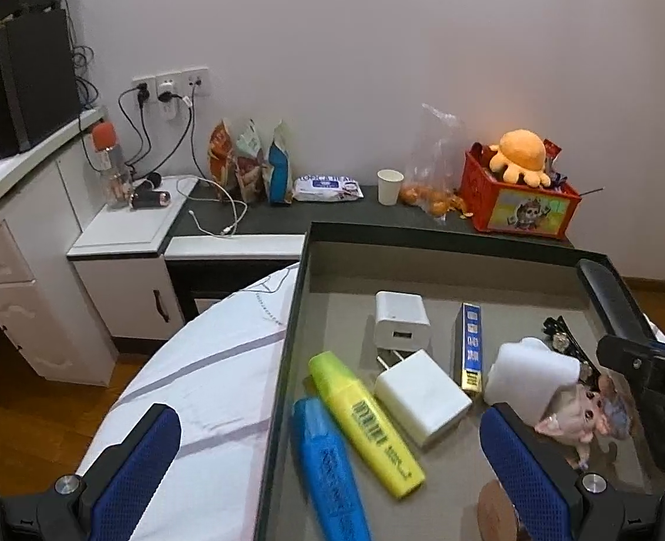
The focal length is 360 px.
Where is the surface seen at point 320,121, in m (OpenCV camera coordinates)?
(-0.034, -0.439, 1.003)

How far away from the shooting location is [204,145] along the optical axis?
3.397ft

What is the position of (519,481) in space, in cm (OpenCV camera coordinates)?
(5.1, 5.5, 7.5)

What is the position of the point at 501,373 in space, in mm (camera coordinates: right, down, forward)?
(105, 61, 199)

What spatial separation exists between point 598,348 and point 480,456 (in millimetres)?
100

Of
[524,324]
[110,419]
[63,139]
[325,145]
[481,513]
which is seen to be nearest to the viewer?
[481,513]

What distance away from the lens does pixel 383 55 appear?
34.42 inches

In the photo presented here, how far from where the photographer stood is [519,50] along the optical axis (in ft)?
2.711

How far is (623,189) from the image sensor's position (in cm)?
109.5

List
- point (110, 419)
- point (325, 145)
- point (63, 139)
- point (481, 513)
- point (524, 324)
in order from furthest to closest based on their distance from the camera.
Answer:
1. point (325, 145)
2. point (63, 139)
3. point (524, 324)
4. point (110, 419)
5. point (481, 513)

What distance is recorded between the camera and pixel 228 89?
928mm

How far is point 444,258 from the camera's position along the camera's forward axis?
29.0 cm

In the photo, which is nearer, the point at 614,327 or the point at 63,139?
the point at 614,327

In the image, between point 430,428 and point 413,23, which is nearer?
point 430,428

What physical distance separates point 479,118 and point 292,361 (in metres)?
1.042

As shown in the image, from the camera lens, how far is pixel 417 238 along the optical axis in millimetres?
284

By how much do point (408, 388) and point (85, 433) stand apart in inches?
43.86

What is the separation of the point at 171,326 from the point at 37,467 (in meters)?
0.679

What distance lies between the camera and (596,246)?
4.219ft

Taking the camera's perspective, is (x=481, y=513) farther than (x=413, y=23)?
No

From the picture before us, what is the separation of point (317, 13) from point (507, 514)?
3.472 feet

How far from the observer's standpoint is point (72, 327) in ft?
2.690

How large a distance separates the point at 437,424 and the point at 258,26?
102.0cm
